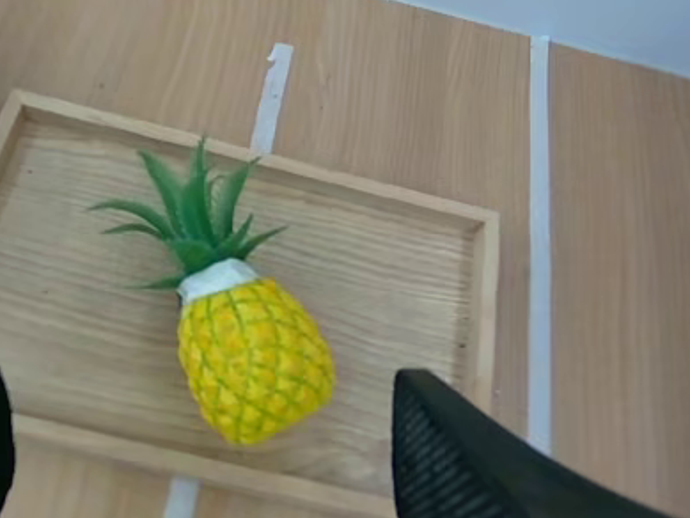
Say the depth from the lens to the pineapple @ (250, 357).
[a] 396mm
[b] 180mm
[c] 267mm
c
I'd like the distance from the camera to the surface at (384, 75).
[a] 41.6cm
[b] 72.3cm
a
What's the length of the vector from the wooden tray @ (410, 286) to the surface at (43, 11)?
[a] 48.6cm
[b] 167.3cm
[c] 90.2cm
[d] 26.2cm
d
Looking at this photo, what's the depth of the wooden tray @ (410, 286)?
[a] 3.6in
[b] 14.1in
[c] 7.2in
b
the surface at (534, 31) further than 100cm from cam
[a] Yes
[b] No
b
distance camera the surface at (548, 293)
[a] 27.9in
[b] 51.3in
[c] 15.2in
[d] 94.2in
c
